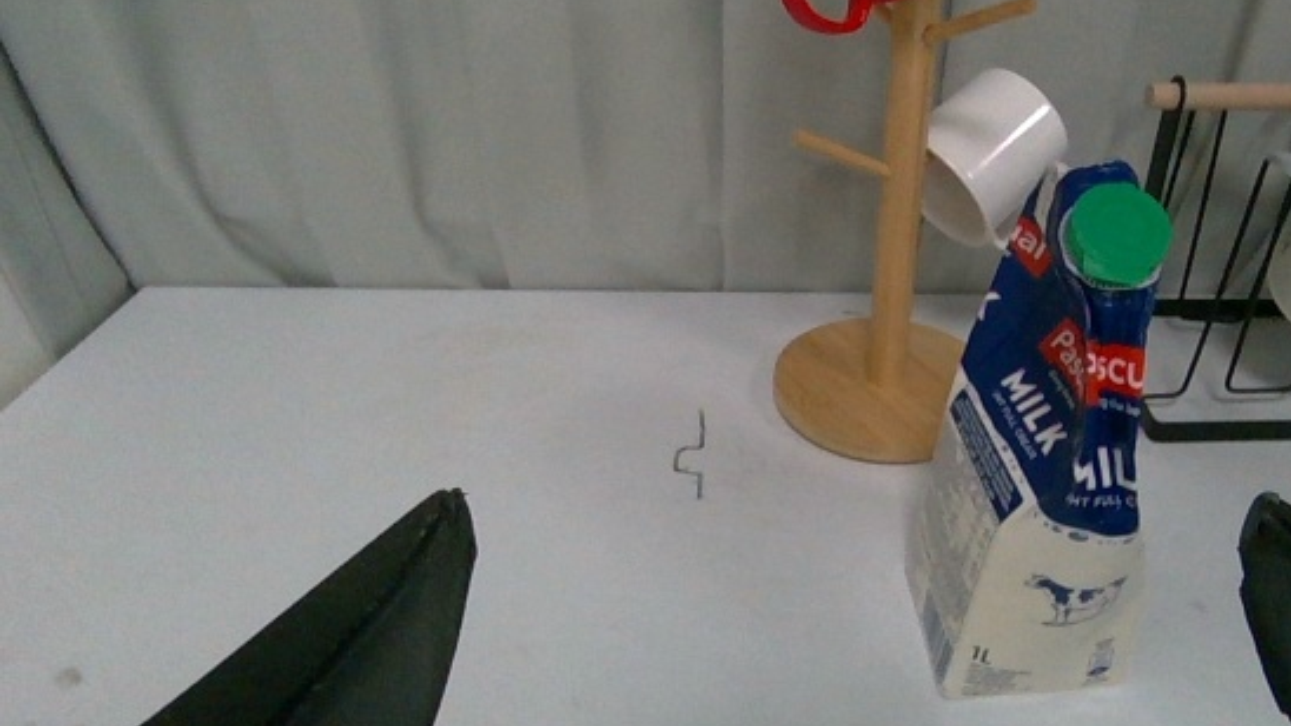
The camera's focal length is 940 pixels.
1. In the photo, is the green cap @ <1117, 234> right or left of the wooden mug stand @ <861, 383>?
right
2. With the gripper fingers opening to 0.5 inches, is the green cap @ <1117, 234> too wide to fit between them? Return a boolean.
true
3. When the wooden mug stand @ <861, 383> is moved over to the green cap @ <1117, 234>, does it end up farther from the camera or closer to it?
closer
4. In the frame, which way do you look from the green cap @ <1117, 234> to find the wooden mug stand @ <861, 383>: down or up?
down
